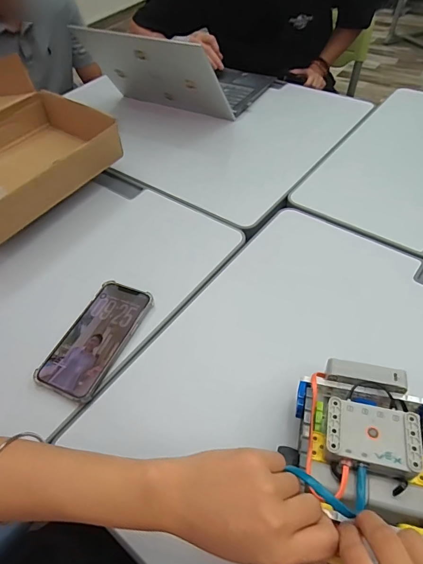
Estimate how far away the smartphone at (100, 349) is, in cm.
48.6
